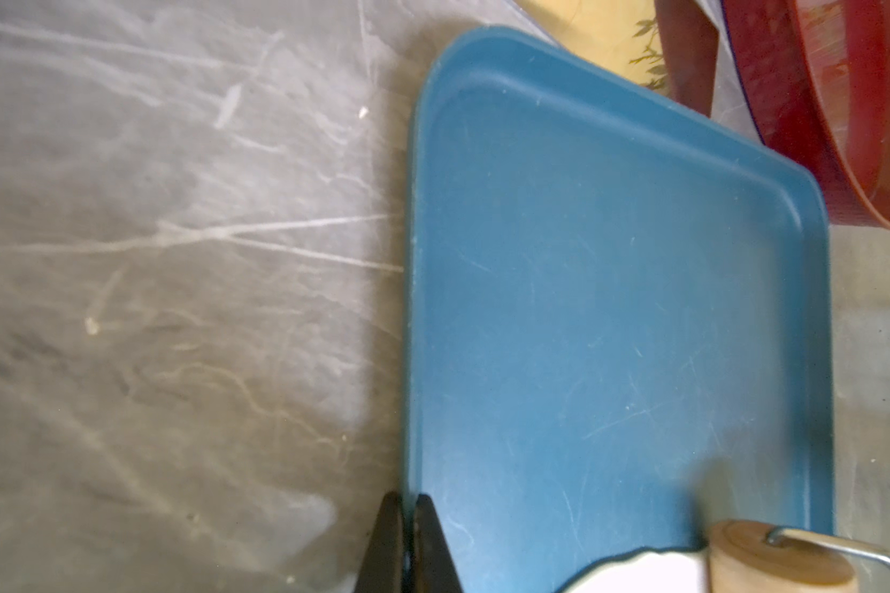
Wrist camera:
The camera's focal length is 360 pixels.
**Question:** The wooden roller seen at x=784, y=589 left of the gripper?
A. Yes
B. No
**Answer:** B. No

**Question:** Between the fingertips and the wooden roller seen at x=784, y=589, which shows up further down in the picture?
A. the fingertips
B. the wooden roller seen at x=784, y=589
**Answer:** B. the wooden roller seen at x=784, y=589

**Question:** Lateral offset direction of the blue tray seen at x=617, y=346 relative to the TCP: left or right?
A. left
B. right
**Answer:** B. right

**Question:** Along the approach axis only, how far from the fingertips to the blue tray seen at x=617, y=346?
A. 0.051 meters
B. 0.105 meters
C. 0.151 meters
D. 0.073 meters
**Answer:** A. 0.051 meters

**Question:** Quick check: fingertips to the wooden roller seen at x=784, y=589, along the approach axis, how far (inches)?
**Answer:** 0.3 inches.

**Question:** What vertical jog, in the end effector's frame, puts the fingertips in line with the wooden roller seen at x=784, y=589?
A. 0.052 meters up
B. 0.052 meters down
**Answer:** B. 0.052 meters down

